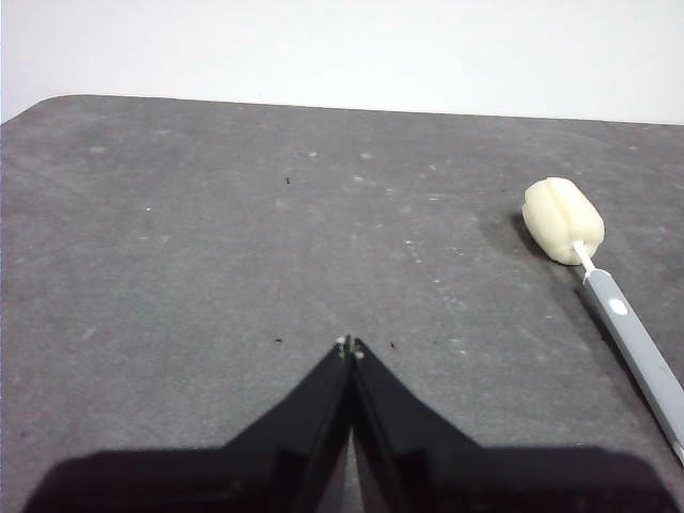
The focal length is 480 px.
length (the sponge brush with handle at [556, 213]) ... 81 mm
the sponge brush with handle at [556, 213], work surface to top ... 52 mm
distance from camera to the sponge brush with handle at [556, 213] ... 403 mm
